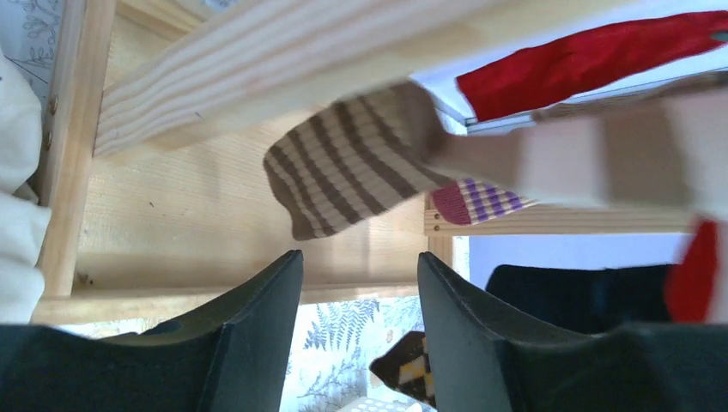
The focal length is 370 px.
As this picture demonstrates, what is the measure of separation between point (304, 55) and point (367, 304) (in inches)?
17.65

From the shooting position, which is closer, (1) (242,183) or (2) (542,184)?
(2) (542,184)

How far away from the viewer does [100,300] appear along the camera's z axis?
0.742 ft

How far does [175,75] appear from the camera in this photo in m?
0.176

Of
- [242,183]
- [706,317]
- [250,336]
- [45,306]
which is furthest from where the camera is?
[242,183]

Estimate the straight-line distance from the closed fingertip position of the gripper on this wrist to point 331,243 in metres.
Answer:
0.323

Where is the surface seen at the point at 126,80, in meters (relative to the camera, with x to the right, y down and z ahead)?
(-0.140, -0.076, 0.213)

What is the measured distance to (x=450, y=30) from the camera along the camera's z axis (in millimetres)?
98

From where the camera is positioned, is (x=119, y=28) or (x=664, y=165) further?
(x=119, y=28)

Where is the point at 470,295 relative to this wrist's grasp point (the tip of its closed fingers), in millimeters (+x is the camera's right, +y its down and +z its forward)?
(29, 3, -54)

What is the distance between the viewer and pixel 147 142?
19.1cm

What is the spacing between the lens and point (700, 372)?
31mm

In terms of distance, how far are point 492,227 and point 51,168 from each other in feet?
1.808

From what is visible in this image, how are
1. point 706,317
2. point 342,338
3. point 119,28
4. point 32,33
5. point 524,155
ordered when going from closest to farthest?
point 524,155 < point 706,317 < point 32,33 < point 119,28 < point 342,338

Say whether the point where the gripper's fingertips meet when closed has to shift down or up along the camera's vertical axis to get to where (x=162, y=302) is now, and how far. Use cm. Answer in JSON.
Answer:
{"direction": "down", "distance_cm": 4.6}

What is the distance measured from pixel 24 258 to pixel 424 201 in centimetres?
57.8

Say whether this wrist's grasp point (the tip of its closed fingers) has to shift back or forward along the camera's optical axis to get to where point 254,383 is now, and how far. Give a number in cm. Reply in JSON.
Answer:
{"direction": "back", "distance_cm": 5.8}

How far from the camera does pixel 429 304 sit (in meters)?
0.132

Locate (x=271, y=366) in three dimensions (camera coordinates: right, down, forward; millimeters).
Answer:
(-28, 46, 109)

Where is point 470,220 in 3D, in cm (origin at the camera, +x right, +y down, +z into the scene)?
(17.3, 1.7, 61.3)

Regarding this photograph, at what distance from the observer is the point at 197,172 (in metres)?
0.327

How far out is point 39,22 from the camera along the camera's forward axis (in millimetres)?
246

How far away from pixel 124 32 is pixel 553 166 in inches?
12.47

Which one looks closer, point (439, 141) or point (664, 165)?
point (664, 165)

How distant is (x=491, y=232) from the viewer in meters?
0.600

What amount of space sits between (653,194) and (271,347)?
128 mm

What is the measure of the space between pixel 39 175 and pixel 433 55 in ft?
0.804
